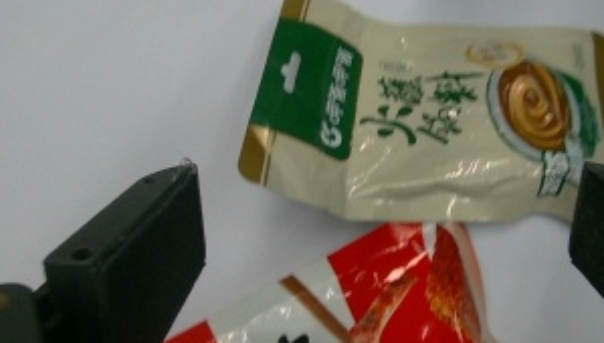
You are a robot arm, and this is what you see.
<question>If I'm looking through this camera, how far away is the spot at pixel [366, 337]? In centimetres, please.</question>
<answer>approximately 17.0 centimetres</answer>
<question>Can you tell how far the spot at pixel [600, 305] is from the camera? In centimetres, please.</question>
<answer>approximately 17.4 centimetres</answer>
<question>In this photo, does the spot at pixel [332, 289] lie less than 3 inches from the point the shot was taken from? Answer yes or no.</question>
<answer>no</answer>
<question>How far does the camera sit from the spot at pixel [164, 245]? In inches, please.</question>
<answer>approximately 3.2 inches</answer>
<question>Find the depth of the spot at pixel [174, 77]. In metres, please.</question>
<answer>approximately 0.263 metres</answer>
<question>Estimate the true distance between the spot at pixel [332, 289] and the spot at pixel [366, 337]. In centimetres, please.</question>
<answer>approximately 2.5 centimetres</answer>
